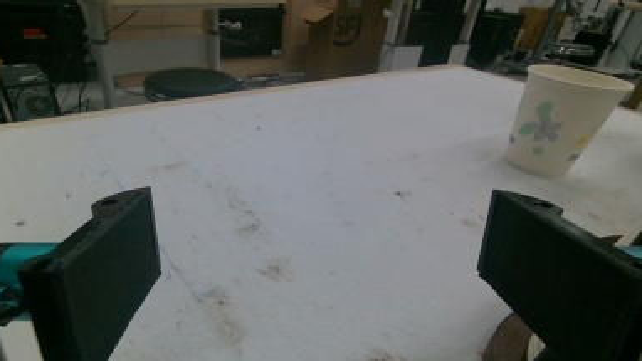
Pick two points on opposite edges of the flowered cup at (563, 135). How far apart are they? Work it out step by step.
Real span ≈ 9.5 cm
Edges: (551, 177), (583, 69)
Span in pixels = √((583 − 551)² + (177 − 69)²) = 113 px
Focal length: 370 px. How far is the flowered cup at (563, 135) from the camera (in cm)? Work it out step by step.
Depth = focal length × real span / span in pixels = 370 × 9.5 / 113 = 31.1 cm
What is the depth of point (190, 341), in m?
0.148
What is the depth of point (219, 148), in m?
0.310
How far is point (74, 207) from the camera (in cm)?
22.0
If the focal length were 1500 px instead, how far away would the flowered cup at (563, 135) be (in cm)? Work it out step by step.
Depth = focal length × real span / span in pixels = 1500 × 9.5 / 113 = 126.1 cm
